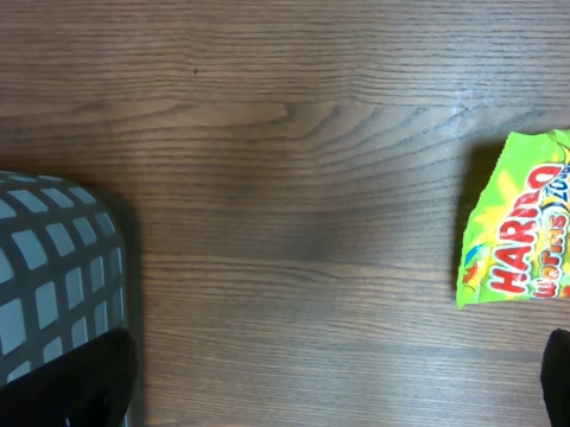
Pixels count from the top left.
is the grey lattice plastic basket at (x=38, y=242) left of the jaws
yes
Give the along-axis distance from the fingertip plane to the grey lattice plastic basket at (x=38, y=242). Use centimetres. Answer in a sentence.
Moving straight along its axis, the tool tip reaches the level of the grey lattice plastic basket at (x=38, y=242) after 10.1 cm.
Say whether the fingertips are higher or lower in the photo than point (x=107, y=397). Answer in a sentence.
In the photo, the fingertips appear higher than point (x=107, y=397).
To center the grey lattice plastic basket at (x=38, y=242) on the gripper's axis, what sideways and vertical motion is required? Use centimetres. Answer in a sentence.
Aligning the claw with the grey lattice plastic basket at (x=38, y=242) in the tool frame takes 15.3 cm to the left and 2.8 cm down.
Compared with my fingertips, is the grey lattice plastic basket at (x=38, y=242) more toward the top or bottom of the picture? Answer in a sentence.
The grey lattice plastic basket at (x=38, y=242) is closer to the top edge than the fingertips.
